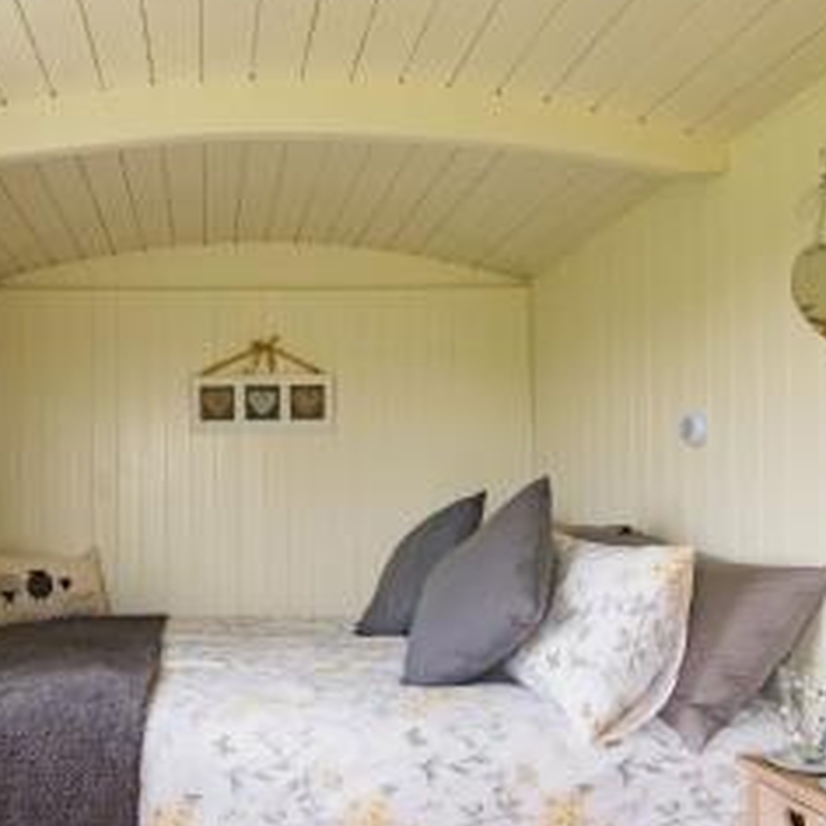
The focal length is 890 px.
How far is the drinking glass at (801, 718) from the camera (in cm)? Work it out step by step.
Edges: (796, 670), (808, 767)
Actual span ≈ 18.1 cm
Span in pixels = sqrt((808 - 796)^2 + (767 - 670)^2) = 98 px
Depth = focal length * actual span / span in pixels = 890 * 18.1 / 98 = 164.4 cm
